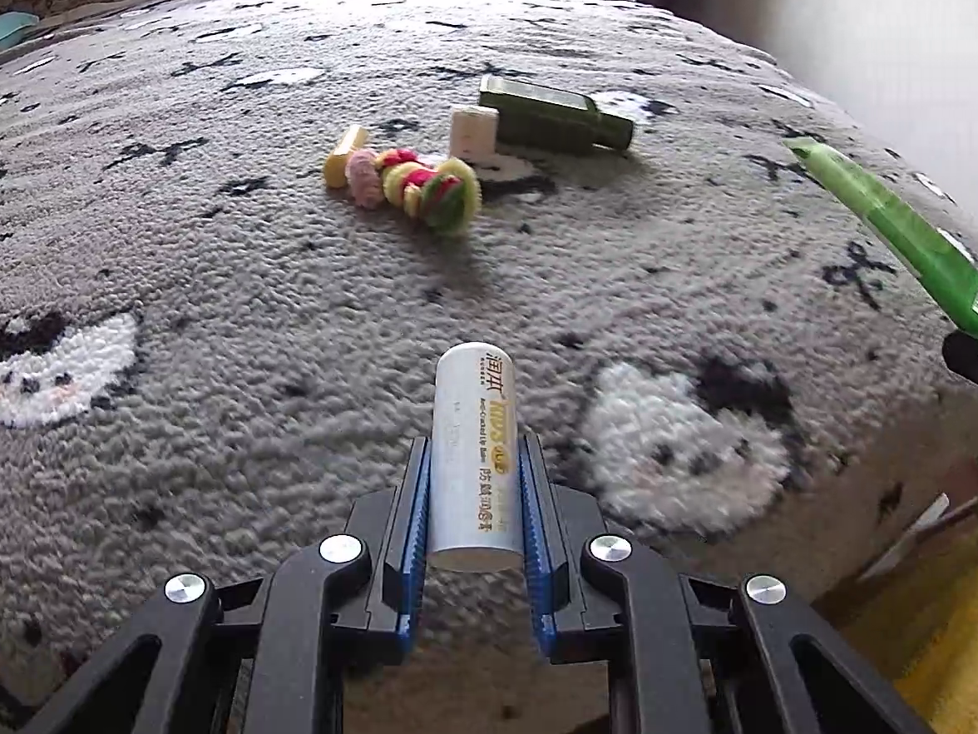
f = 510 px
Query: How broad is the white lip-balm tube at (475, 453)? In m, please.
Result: 0.018
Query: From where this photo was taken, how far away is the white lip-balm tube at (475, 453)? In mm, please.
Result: 103
